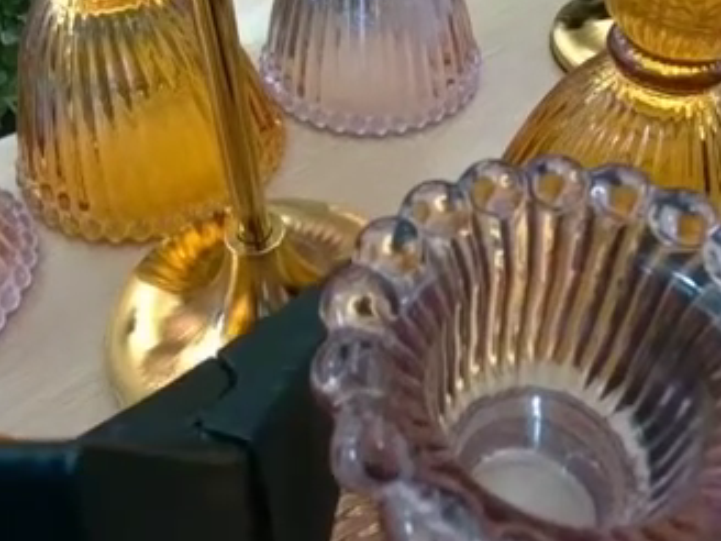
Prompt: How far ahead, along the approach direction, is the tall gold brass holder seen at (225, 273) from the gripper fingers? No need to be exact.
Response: about 0.03 m

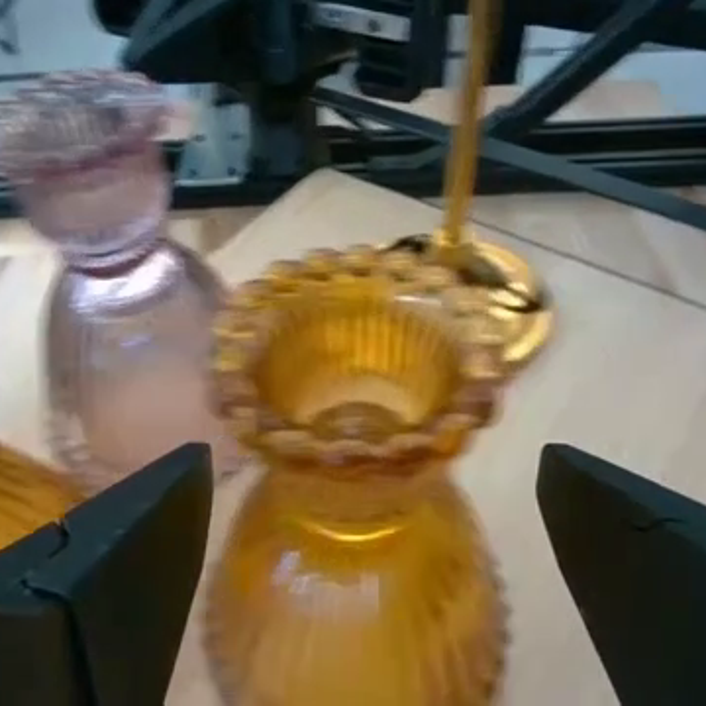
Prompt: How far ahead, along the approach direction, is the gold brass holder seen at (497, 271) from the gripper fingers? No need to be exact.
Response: about 0.11 m

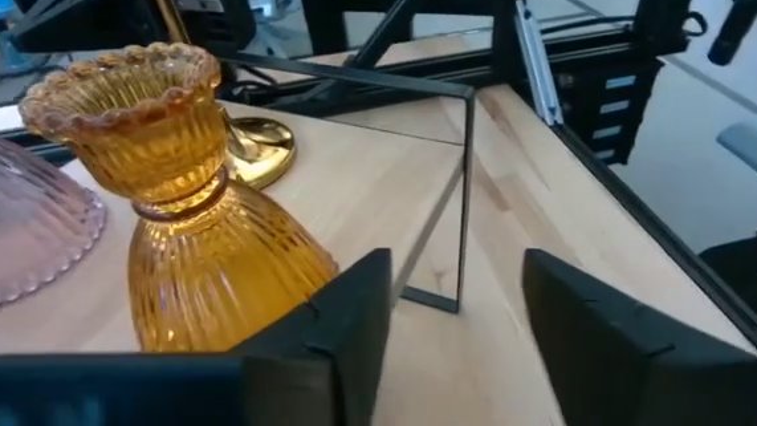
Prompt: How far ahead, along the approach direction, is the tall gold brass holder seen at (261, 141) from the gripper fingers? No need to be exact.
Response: about 0.12 m

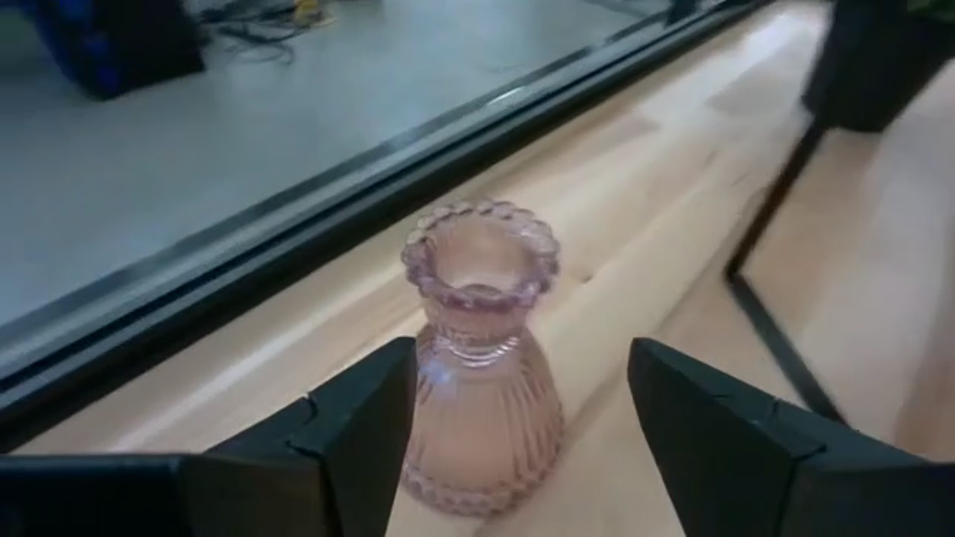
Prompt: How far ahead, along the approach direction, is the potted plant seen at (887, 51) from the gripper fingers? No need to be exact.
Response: about 0.23 m

